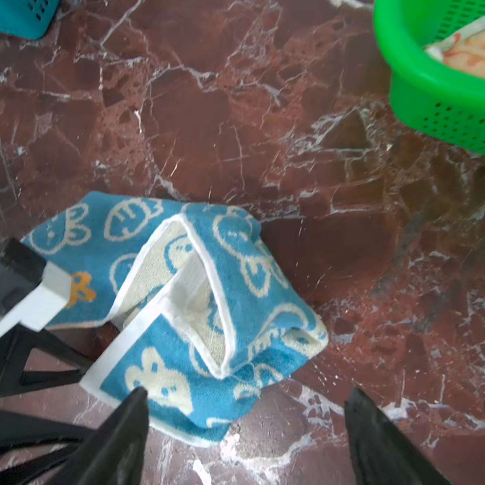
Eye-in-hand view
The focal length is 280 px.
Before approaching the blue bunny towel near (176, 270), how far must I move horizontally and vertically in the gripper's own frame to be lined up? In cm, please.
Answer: 5.7 cm to the left; 4.2 cm down
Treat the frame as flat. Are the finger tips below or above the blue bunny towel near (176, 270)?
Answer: below
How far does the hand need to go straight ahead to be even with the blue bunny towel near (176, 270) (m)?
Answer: 0.145 m
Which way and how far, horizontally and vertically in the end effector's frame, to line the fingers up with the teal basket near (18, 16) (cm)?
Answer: 25.2 cm to the left; 16.3 cm up
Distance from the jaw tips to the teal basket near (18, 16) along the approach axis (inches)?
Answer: 13.1 in
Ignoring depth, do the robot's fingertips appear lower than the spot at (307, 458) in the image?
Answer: no
